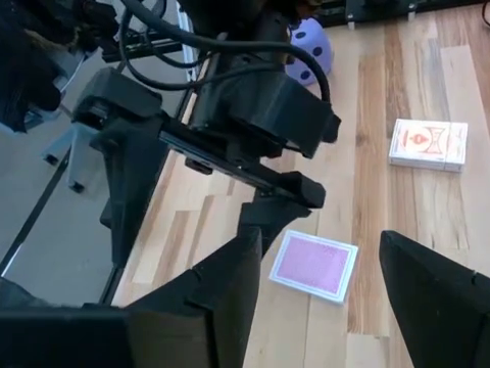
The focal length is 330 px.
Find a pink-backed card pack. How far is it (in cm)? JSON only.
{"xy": [313, 263], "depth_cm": 39.1}
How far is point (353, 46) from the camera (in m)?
0.603
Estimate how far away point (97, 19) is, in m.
0.713
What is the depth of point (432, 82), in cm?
51.1
